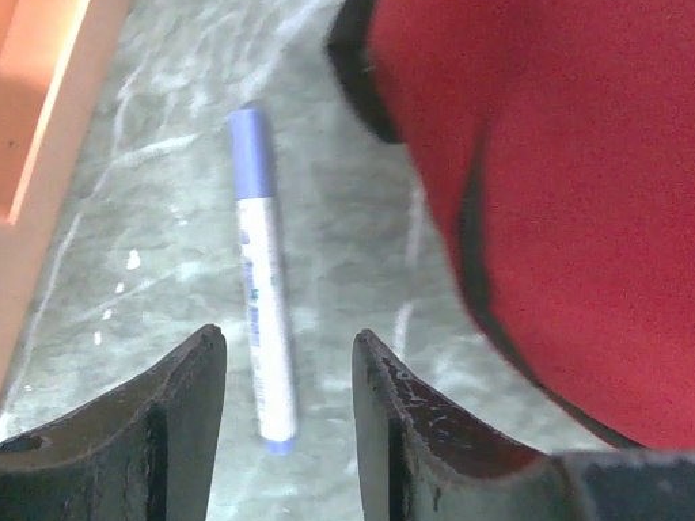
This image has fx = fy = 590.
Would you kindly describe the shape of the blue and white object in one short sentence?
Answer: It is a long, thin cylinder.
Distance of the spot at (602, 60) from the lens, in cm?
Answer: 16.7
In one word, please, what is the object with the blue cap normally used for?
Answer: Writing
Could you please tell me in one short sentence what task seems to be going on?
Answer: The gripper seems to be getting ready to pick up a marker pen.
